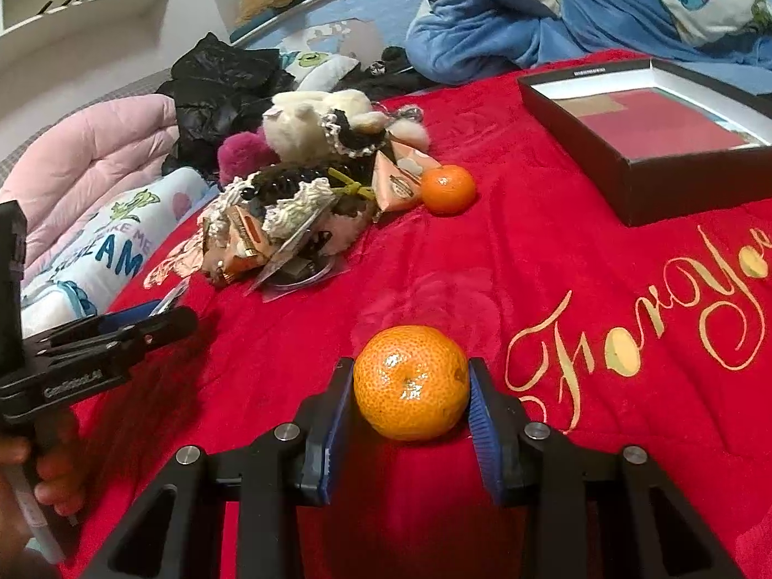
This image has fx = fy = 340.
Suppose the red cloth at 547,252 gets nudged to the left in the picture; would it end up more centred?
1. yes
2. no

1

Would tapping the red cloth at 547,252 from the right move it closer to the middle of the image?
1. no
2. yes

2

